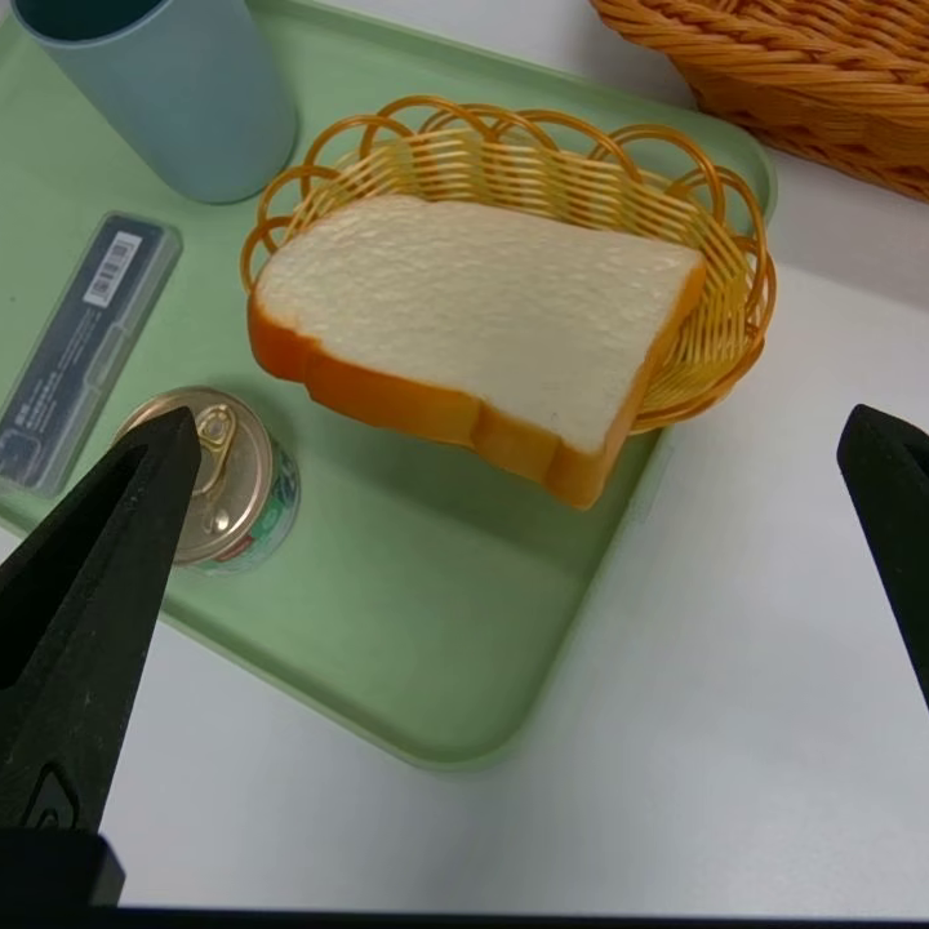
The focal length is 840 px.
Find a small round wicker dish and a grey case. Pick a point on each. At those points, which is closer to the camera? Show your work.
Small round wicker dish: pixel (721, 245), depth ~ 27.9 cm
Grey case: pixel (79, 349), depth ~ 34.6 cm
Comparison: 27.9 < 34.6
Closer: small round wicker dish
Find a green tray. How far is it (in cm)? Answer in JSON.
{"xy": [412, 607], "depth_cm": 30.6}
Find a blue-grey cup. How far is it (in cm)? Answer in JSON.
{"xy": [167, 78], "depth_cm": 29.0}
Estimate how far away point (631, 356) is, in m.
0.24
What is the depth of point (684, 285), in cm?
27.0
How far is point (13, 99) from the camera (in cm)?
41.3
